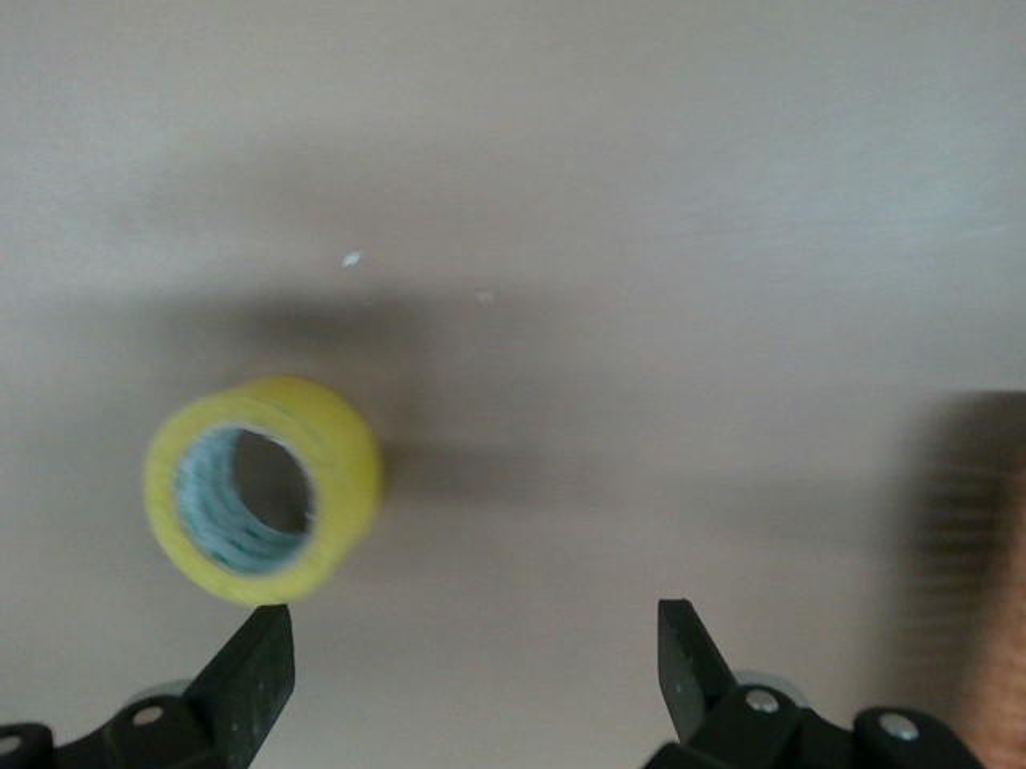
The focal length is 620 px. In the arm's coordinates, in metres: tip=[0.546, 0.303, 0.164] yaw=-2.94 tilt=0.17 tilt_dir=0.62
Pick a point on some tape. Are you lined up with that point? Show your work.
Tape: pixel (254, 564)
Where the gripper would land: (542, 444)
Error right in the image ≈ -0.141 m
Error up in the image ≈ -0.054 m
Image right, in the arm's axes = (cos(yaw), sin(yaw)) = (cos(-2.94), sin(-2.94)) = (-0.980, -0.200)
Image up, in the arm's axes = (-sin(yaw), cos(yaw)) = (0.200, -0.980)
Move = error right × image right + error up × image up = -0.141 × (-0.980, -0.200) + (-0.054) × (0.200, -0.980) = (0.127, 0.081) m
Target = tip + move = (0.546, 0.303) + (0.127, 0.081) = (0.673, 0.384) m
Length of the move = √(0.127² + 0.081²) = 0.151 m
Lined up (within 0.02 m)? 0.151 ≥ 0.02, so no
